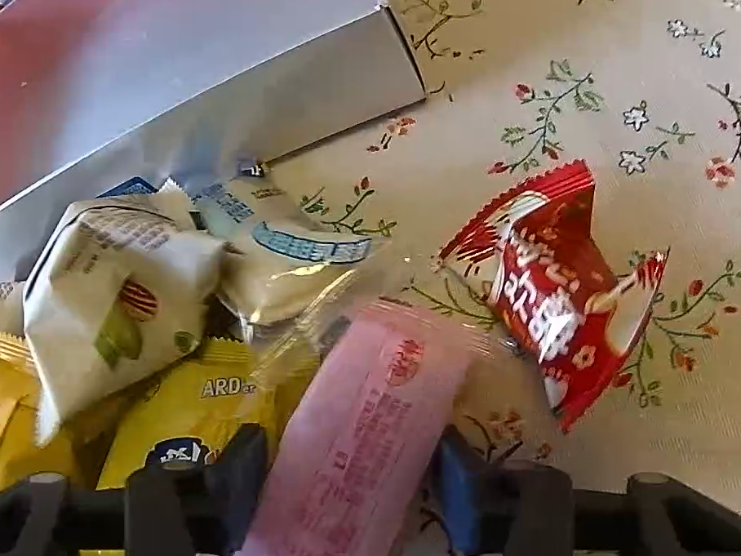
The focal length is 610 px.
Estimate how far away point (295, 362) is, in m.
0.17
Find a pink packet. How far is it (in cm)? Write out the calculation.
Position in the image: (363, 431)
Endpoints: (283, 435), (415, 493)
Span in pixels = √((415 − 283)² + (493 − 435)²) = 144 px
Real span ≈ 3.0 cm
Distance = focal length × real span / span in pixels = 610 × 3.0 / 144 = 12.7 cm
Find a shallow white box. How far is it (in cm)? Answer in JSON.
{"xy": [228, 29], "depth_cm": 27.5}
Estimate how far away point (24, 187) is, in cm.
29.7
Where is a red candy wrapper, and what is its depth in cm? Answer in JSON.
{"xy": [526, 251], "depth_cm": 15.2}
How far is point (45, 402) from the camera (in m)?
0.16
